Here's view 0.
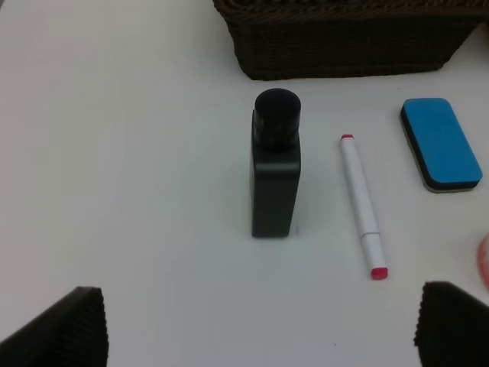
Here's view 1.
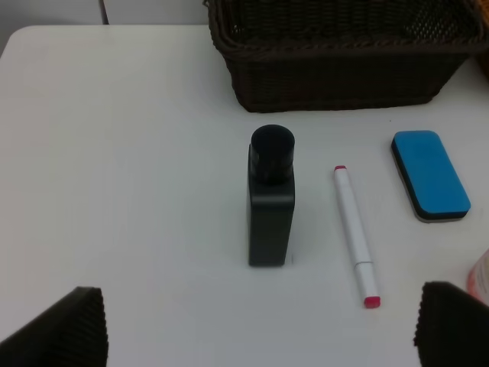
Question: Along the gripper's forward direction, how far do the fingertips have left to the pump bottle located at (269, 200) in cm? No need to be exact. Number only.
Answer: 21

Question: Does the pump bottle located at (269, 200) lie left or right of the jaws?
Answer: right

